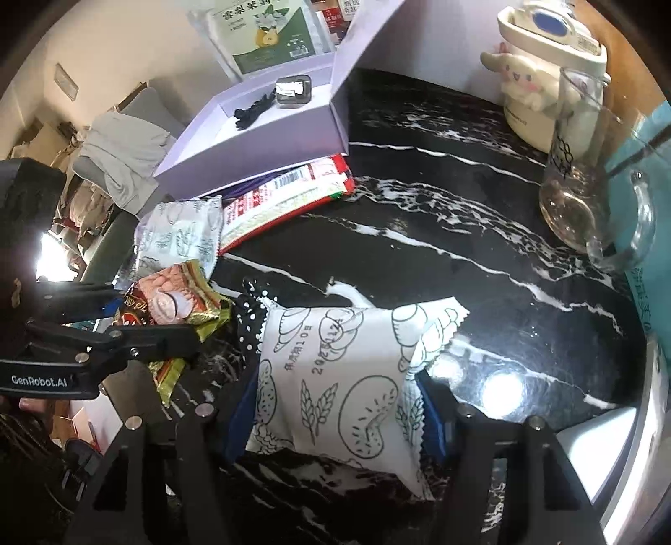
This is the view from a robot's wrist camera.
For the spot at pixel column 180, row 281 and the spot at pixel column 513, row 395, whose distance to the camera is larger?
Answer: the spot at pixel column 180, row 281
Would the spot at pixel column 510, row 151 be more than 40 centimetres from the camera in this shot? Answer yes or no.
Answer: no
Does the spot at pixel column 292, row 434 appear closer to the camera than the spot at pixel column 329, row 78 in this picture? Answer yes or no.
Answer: yes
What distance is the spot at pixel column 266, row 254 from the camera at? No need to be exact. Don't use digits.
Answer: twenty centimetres
